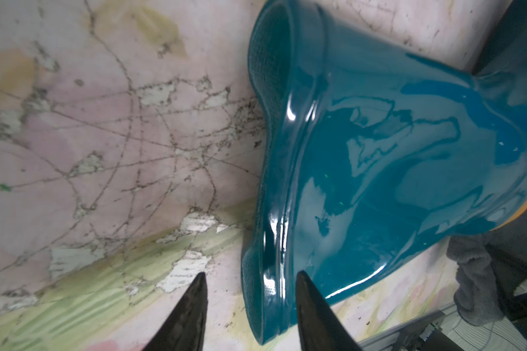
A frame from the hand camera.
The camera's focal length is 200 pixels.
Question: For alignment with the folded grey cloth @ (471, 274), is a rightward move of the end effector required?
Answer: yes

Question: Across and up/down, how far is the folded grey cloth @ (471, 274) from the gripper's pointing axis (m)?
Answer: right by 0.290; down by 0.142

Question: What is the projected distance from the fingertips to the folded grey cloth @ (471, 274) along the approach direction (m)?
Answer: 0.112

